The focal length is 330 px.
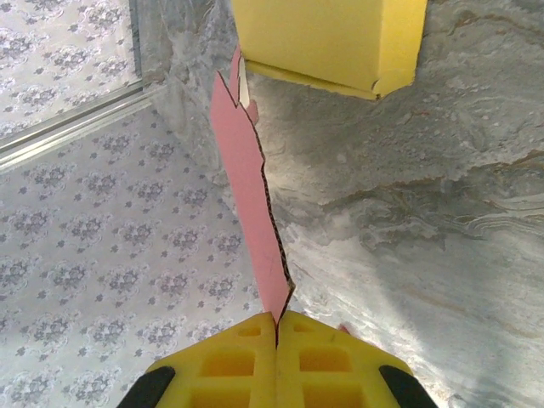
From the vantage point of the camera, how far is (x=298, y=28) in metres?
0.212

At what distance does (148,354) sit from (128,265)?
6.30 inches

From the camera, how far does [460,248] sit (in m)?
0.258

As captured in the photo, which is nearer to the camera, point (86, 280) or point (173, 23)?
point (173, 23)

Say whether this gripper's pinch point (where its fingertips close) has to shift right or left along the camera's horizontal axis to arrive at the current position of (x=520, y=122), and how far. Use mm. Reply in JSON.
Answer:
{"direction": "right", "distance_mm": 133}

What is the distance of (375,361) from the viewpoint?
0.211 ft

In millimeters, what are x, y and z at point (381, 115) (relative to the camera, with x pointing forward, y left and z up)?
(245, -80, 66)

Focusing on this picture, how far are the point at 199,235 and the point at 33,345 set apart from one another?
316mm

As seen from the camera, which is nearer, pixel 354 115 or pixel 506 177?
pixel 506 177

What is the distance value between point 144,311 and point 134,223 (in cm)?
16.2

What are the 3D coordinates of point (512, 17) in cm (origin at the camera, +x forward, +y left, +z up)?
(15.6, -11.3, 8.9)

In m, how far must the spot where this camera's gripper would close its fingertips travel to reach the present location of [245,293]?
0.574

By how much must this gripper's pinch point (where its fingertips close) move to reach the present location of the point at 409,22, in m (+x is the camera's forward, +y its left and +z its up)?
(0.084, -0.072, 0.134)

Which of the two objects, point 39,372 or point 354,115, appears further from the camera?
point 39,372

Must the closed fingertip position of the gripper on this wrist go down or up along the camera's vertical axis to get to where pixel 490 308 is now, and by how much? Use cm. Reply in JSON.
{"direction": "down", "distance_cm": 4.9}

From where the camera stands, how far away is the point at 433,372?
39.4cm

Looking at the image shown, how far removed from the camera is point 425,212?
0.265 metres

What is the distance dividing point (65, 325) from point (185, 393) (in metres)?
0.611

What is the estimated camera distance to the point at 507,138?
0.614 ft

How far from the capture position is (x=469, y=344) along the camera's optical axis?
1.032 ft

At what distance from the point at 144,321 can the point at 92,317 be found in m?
0.086

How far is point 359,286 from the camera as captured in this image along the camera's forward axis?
41.5cm

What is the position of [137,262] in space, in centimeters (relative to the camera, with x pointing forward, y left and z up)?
(60.4, 24.8, -10.6)

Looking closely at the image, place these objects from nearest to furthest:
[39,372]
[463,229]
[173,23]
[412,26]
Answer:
[412,26], [463,229], [173,23], [39,372]

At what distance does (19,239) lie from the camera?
1.828 feet

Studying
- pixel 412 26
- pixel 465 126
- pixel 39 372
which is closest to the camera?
pixel 412 26

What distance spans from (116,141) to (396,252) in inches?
22.36
